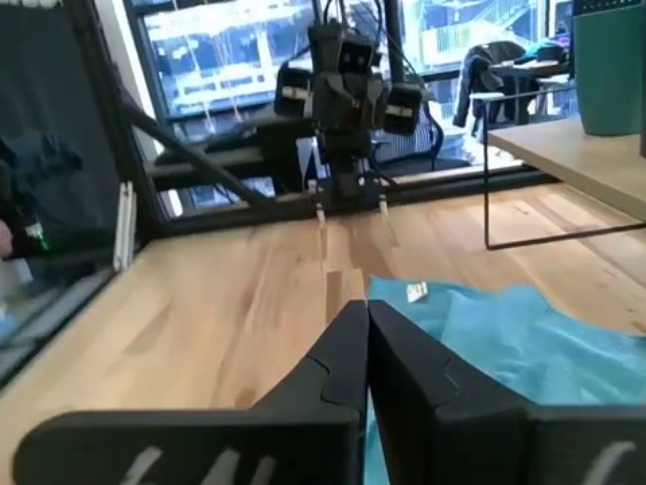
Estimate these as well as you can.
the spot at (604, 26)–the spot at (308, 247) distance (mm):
435
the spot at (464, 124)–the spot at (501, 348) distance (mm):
3404
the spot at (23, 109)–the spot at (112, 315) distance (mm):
2828
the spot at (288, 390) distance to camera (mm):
64
